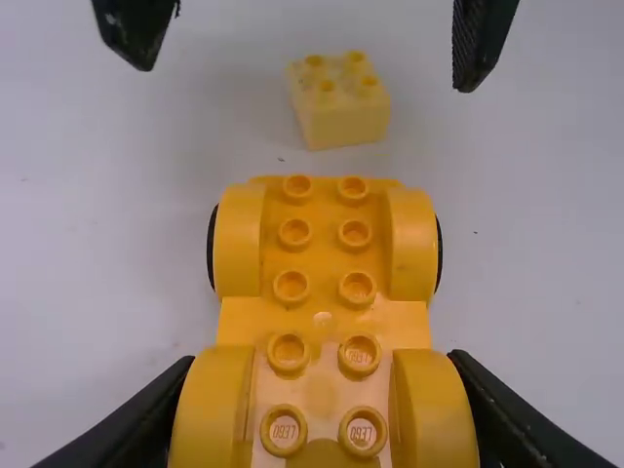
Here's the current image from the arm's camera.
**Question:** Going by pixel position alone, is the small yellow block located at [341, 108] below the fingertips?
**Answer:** No.

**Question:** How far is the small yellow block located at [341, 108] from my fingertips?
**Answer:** 91 mm.

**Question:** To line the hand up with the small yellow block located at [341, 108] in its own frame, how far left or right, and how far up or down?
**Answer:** Right 7 mm, up 54 mm.

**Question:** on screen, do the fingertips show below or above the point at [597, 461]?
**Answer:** Above.

